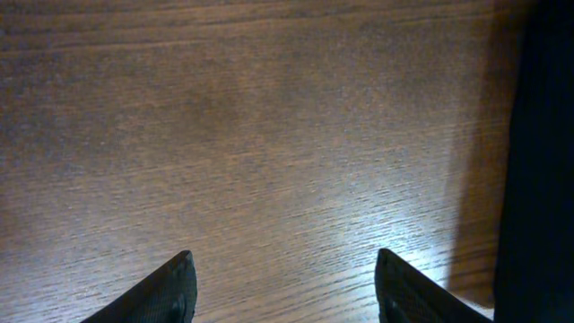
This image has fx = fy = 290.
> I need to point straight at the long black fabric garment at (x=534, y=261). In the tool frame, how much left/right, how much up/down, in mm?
You'd move 140 mm to the right and 50 mm down.
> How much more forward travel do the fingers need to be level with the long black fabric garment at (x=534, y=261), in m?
About 0.051 m, forward only.
